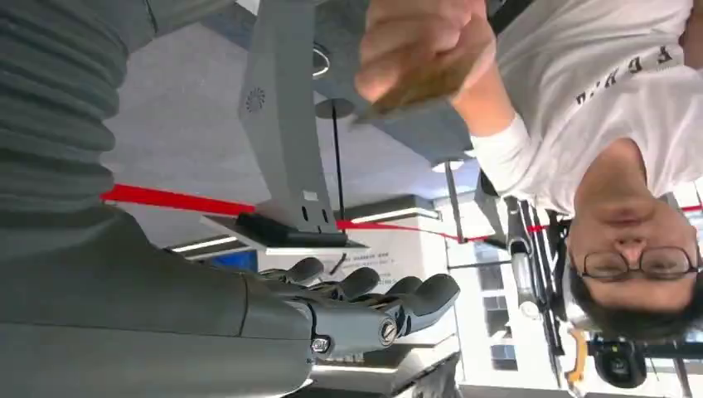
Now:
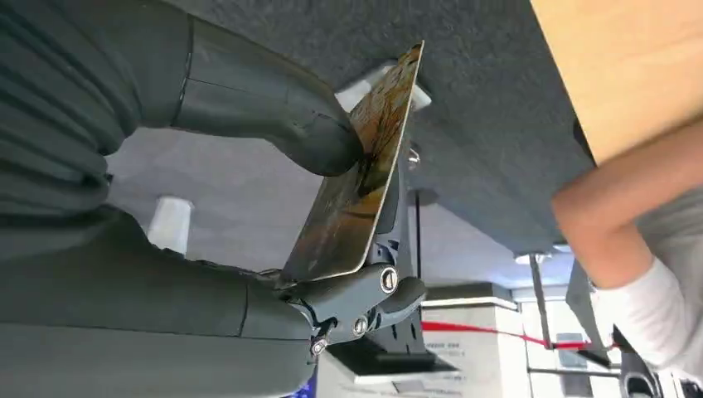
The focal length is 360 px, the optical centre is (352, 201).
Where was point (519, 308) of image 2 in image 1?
[439, 216]
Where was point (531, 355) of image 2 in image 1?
[451, 256]
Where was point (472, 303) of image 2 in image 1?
[398, 215]
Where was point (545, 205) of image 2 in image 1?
[453, 110]
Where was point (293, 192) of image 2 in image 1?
[204, 111]
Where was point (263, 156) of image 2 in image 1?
[160, 67]
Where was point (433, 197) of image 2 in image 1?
[349, 108]
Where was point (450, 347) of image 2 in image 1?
[380, 257]
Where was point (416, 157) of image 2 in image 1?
[326, 63]
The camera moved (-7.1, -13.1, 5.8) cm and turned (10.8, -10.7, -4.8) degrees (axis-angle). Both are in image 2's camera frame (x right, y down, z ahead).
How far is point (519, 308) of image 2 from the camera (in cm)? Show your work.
Same point in image 1: (439, 216)
Lens distortion: small
Without the rotation = (439, 216) rotated by (-10.8, 10.7, 4.8) degrees = (514, 300)
Disparity in y = 300 − 308 = -8 px, too small to triangulate
Depth by eye ≈ 582.0 cm
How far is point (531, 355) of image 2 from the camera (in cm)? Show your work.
Same point in image 1: (451, 256)
Lens distortion: small
Without the rotation = (451, 256) rotated by (-10.8, 10.7, 4.8) degrees = (527, 348)
Disparity in y = 348 − 355 = -7 px, too small to triangulate
Depth by eye ≈ 557.0 cm
